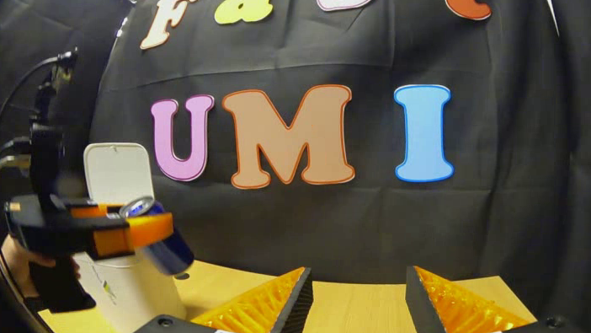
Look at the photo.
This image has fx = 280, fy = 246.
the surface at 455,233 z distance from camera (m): 0.642
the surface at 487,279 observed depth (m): 0.616
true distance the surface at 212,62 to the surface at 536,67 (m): 1.007
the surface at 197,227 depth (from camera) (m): 0.879
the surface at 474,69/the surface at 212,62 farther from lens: surface at 212,62
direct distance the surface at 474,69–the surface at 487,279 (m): 0.704
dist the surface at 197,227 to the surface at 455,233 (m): 0.803
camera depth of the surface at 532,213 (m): 0.557
